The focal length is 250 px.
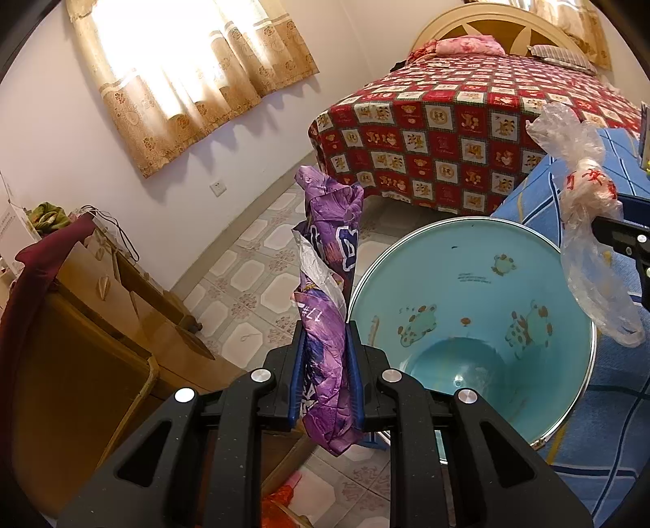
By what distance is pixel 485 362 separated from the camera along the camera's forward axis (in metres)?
0.29

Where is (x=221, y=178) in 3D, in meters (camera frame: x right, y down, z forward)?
(-0.647, -0.555, 1.400)

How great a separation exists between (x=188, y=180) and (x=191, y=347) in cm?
109.9

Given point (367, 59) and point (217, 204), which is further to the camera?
point (367, 59)

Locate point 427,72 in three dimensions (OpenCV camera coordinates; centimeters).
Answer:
(48.7, -92.2, 84.7)

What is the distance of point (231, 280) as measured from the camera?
132.2 cm

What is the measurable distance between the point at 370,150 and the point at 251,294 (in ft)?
2.77

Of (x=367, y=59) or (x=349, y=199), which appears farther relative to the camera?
(x=367, y=59)

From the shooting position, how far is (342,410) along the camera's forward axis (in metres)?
0.09

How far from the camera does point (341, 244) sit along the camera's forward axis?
0.389 feet

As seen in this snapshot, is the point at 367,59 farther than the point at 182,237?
Yes

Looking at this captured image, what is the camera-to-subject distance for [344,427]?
0.09 m

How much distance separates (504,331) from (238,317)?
3.538ft

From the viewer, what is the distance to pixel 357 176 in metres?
0.98

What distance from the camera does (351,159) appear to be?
92.2cm

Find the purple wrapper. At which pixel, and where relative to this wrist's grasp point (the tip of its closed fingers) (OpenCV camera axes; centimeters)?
(332, 286), offset (0.4, -2.6, -1.4)

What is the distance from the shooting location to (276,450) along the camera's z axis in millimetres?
481

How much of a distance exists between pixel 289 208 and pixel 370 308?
1447mm
